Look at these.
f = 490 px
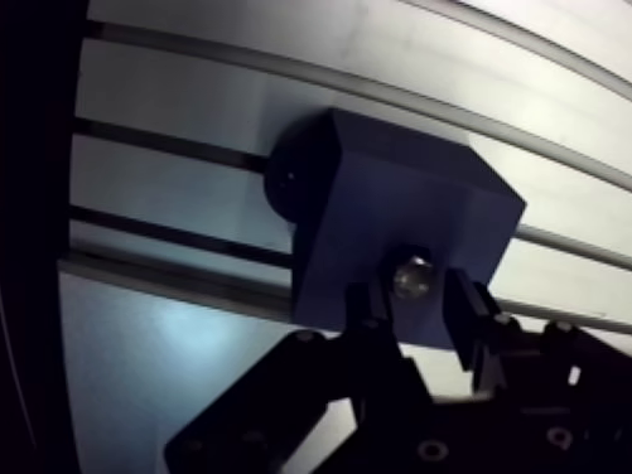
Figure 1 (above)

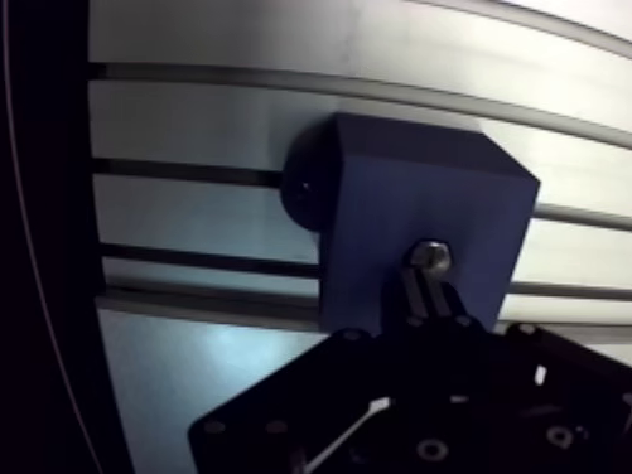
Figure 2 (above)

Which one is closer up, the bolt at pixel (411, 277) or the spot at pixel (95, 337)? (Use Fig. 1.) bolt at pixel (411, 277)
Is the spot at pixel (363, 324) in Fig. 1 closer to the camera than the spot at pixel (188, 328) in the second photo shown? yes
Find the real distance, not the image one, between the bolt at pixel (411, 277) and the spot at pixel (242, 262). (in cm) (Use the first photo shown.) 11.7
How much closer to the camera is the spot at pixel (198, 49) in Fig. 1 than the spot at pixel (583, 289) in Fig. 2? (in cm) 6.4
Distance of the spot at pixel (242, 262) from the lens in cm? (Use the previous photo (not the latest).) 26.2
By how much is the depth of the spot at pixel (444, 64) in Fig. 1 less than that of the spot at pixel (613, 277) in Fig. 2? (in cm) 5.2
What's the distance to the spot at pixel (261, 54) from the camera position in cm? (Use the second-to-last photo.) 21.7
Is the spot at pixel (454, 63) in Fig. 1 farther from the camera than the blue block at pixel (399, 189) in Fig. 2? yes
